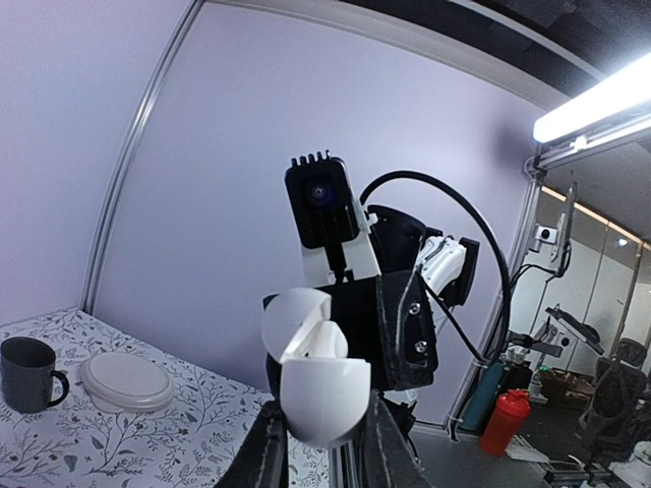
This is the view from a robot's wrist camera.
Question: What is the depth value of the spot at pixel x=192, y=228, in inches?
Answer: About 31.5 in.

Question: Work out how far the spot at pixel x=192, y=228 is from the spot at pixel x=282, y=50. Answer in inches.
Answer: About 19.9 in.

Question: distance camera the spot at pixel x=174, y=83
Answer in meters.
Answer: About 0.806 m.

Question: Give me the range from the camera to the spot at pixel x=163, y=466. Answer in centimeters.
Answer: About 38.4 cm.

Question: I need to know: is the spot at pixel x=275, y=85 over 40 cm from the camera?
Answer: Yes.

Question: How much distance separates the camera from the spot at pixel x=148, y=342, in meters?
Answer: About 0.798 m.

